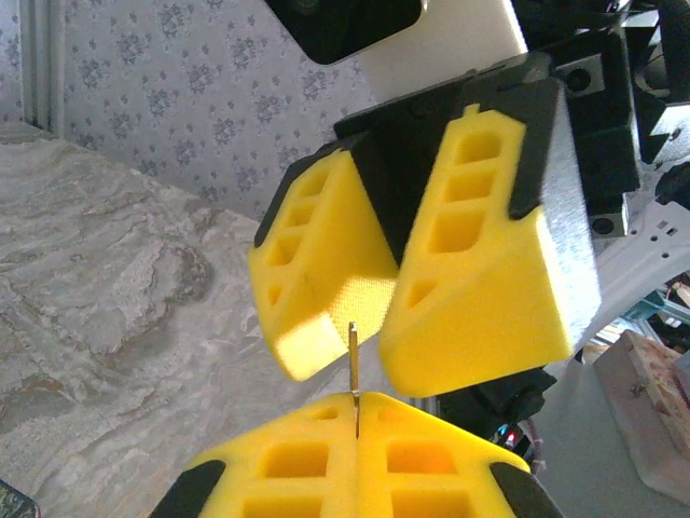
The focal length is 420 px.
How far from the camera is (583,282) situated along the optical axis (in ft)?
0.277

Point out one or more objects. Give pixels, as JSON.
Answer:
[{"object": "thin key", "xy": [354, 362]}]

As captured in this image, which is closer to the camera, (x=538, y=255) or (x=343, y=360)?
(x=538, y=255)

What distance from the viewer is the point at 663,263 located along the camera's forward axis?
0.374 meters

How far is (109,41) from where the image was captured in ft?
2.155

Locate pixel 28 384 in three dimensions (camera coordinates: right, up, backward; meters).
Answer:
(-0.282, -0.109, -0.366)

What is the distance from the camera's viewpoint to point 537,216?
7.2 centimetres

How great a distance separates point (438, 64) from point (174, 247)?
528 mm

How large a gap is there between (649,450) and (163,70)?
902mm

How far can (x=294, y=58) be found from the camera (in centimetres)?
63.2

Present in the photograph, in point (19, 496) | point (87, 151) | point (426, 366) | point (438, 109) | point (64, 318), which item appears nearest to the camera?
point (426, 366)

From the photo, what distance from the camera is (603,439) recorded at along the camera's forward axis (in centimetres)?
60.3

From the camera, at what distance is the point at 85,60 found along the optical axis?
0.678m

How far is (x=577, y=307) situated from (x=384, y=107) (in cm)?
8.2

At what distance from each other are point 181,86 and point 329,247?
685mm

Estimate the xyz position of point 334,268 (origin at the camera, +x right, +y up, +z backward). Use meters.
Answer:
(-0.004, -0.002, -0.111)

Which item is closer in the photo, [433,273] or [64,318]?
[433,273]

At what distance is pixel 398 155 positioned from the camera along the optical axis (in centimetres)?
13.9
